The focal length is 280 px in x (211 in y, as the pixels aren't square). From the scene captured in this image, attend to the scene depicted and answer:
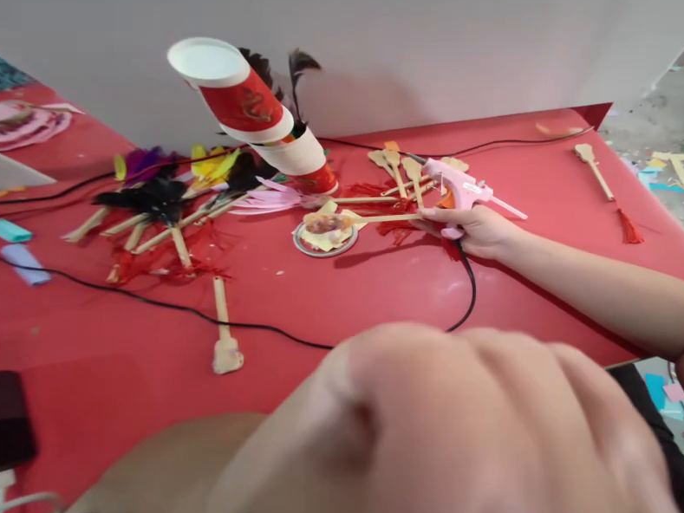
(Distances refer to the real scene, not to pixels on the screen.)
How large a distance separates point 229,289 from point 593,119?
1.146 m

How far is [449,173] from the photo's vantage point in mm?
335

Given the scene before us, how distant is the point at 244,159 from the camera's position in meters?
0.521

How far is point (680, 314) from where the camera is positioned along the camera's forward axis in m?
0.173

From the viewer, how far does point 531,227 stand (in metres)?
0.358

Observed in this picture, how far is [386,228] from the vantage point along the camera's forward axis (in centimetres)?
42.4

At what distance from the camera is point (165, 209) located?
0.554 metres

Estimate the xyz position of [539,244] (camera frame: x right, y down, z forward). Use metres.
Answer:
(0.214, -0.019, 0.267)

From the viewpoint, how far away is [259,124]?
0.347 metres

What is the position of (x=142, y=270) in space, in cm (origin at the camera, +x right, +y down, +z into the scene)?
(-24.9, 2.6, 52.4)

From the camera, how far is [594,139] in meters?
0.382

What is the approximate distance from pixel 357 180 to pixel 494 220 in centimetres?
27.1

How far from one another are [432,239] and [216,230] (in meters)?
0.324

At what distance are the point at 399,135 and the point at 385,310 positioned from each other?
426mm

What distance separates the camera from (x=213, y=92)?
1.015 feet

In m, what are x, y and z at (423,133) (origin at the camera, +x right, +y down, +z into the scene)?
(0.146, -0.308, 0.518)

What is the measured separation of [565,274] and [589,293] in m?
0.037
